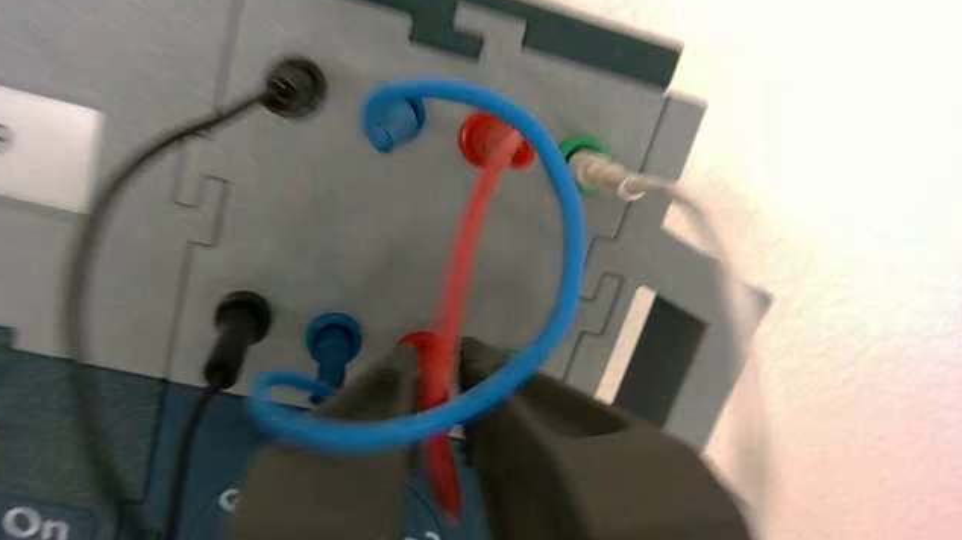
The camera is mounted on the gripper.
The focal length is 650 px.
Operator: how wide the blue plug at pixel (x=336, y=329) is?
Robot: 12 mm
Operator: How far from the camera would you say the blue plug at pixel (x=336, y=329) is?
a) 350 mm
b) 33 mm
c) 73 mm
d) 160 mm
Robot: d)
